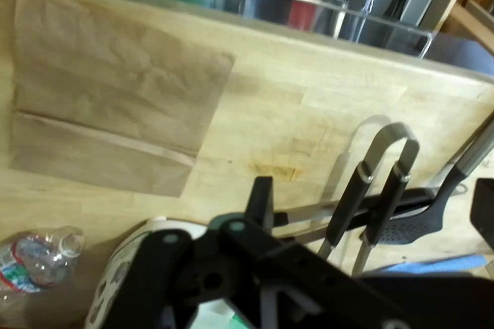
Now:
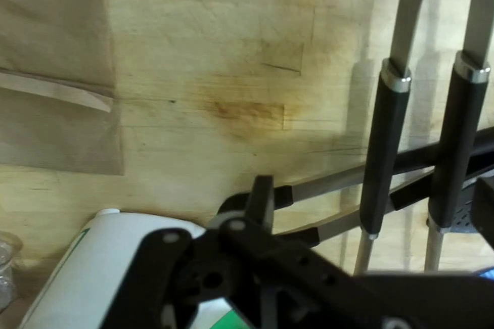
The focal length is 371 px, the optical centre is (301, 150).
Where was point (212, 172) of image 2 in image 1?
[238, 200]
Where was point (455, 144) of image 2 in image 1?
[388, 201]
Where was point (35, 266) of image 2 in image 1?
[84, 250]
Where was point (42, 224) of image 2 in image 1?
[106, 223]
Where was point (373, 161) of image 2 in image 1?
[343, 209]
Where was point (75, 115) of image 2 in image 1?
[166, 164]
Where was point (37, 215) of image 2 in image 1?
[106, 217]
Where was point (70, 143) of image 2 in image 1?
[154, 178]
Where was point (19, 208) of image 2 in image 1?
[95, 212]
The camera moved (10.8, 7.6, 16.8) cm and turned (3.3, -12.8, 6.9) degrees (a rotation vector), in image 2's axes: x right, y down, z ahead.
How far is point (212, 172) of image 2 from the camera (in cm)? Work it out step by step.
Same point in image 1: (238, 200)
Lens distortion: small
Corrected for the turn = (238, 200) rotated by (-3.3, 12.8, -6.9) degrees = (329, 224)
Disparity in x = 329 - 212 = 117 px
Pixels from centre = 329 - 301 = 28 px
Depth = (focal length * move right - pixels from centre * move ahead) / disparity = (371 * 10.8 - 28 * 16.8) / 117 = (4006.8 - 470.4) / 117 = 3536.4 / 117 = 30.2 cm
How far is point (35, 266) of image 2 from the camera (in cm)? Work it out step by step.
Same point in image 1: (84, 250)
Lens distortion: small
Corrected for the turn = (84, 250) rotated by (-3.3, 12.8, -6.9) degrees = (194, 282)
Disparity in x = 194 - 35 = 159 px
Pixels from centre = 194 - 301 = -107 px
Depth = (focal length * move right - pixels from centre * move ahead) / disparity = (371 * 10.8 - (-107) * 16.8) / 159 = (4006.8 - (-1797.6)) / 159 = 5804.4 / 159 = 36.5 cm
